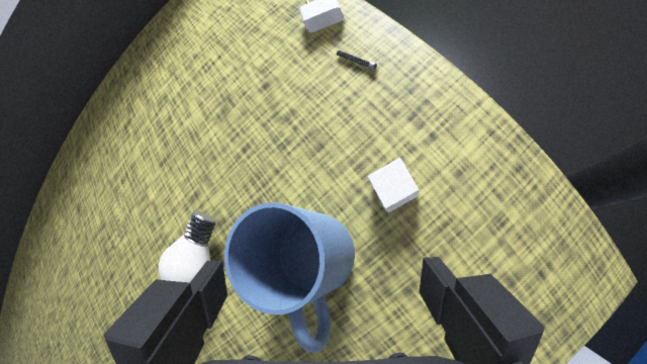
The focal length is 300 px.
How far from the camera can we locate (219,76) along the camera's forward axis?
0.33 meters

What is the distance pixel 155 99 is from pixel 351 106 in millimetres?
275

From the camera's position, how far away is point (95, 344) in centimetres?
33.4

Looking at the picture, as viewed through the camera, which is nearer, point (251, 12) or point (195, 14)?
point (251, 12)

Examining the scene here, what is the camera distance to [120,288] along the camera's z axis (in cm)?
32.7

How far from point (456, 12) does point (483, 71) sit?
323 millimetres

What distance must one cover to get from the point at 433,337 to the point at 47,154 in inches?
28.72

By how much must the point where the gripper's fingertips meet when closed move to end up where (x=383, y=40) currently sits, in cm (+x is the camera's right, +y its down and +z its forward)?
(5.9, -18.5, 13.0)

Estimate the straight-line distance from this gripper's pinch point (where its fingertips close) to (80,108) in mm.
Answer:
595

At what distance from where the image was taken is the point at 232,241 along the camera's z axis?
0.19m

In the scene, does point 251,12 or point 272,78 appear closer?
point 272,78

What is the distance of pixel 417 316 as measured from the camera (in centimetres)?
21.9

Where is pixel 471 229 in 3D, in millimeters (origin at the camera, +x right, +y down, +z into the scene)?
(117, 37, 219)

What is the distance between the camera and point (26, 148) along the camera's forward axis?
0.40m

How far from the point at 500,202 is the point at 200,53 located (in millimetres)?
377

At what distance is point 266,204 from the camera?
7.33 inches

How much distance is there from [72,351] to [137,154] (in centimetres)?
40.4

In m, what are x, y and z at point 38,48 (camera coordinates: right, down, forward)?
(-0.464, -0.217, 0.305)

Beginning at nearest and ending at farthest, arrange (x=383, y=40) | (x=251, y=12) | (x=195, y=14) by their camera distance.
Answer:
(x=383, y=40)
(x=251, y=12)
(x=195, y=14)

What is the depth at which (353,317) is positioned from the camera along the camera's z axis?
23.5 centimetres

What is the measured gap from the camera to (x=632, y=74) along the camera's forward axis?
2.618 feet

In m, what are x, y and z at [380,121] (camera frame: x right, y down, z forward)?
(0.050, -0.052, 0.258)

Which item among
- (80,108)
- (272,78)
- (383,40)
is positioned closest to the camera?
(383,40)

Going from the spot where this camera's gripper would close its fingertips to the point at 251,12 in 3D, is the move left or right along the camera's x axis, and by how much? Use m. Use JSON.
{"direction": "left", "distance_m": 0.090}

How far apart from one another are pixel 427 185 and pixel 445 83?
0.309 feet
